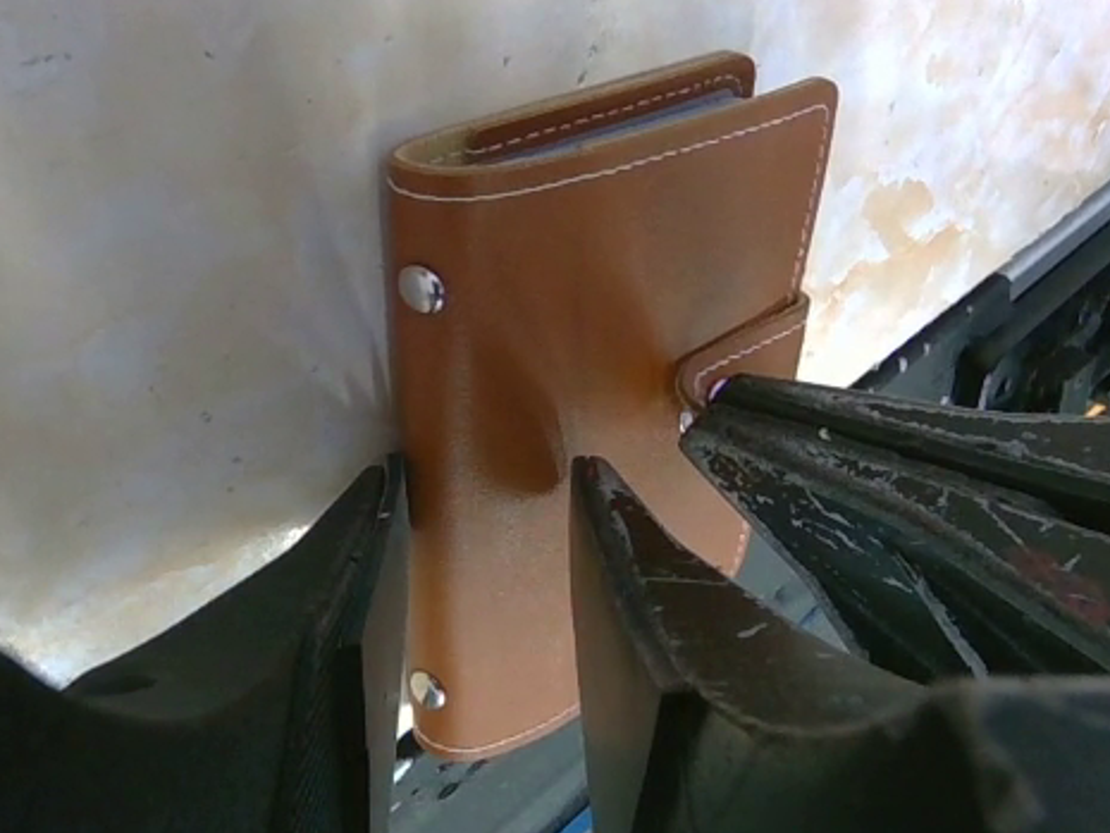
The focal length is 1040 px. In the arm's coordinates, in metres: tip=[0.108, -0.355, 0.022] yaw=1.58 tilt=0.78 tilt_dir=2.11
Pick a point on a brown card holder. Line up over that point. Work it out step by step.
Brown card holder: at (605, 211)
Spot straight below the gripper: (484, 482)
Offset right in the picture ≈ 0.017 m
Offset up in the picture ≈ 0.038 m
Picture right, in the arm's axes = (cos(yaw), sin(yaw)) = (cos(1.58), sin(1.58)) = (-0.009, 1.000)
Picture up, in the arm's axes = (-sin(yaw), cos(yaw)) = (-1.000, -0.009)
Move = offset right · picture right + offset up · picture up = 0.017 · (-0.009, 1.000) + 0.038 · (-1.000, -0.009) = (-0.038, 0.017) m
New position = tip + move = (0.108, -0.355) + (-0.038, 0.017) = (0.070, -0.338) m
Distance to move = √((-0.038)² + 0.017²) = 0.042 m
Lined up before the move (within 0.02 m)? 0.042 ≥ 0.02, so no
